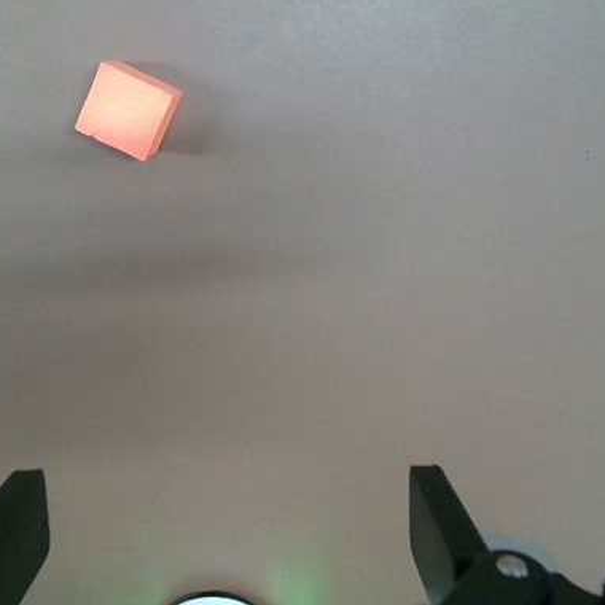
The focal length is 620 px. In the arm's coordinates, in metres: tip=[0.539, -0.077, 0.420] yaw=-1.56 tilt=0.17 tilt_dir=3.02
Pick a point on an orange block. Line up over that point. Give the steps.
Orange block: at (129, 105)
Going straight down, the gripper lands at: (263, 186)
Offset right in the picture ≈ -0.104 m
Offset up in the picture ≈ 0.078 m
Picture right, in the arm's axes = (cos(yaw), sin(yaw)) = (cos(-1.56), sin(-1.56)) = (0.011, -1.000)
Picture up, in the arm's axes = (-sin(yaw), cos(yaw)) = (1.000, 0.011)
Move = offset right · picture right + offset up · picture up = -0.104 · (0.011, -1.000) + 0.078 · (1.000, 0.011) = (0.077, 0.105) m
Goal = tip + move = (0.539, -0.077) + (0.077, 0.105) = (0.616, 0.028) m
Distance to move = √(0.077² + 0.105²) = 0.130 m
Lined up before moving (within 0.02 m)? 0.130 ≥ 0.02, so no
